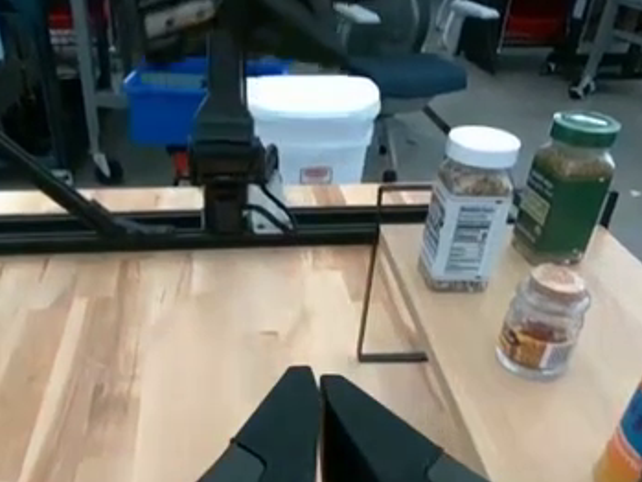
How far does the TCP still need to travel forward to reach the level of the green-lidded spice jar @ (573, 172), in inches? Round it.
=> 13in
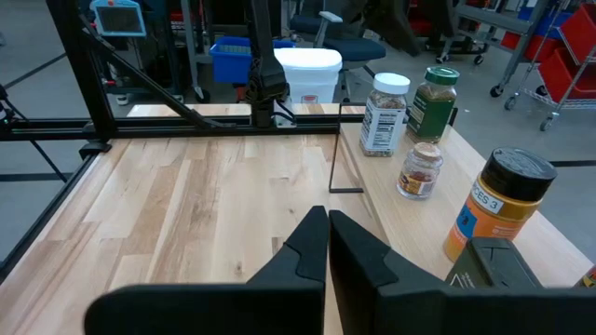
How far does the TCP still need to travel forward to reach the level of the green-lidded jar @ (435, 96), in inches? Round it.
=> 13in
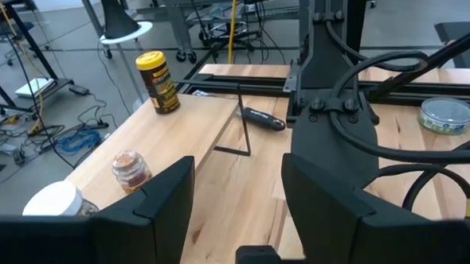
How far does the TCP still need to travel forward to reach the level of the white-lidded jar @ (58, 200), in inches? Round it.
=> 3in
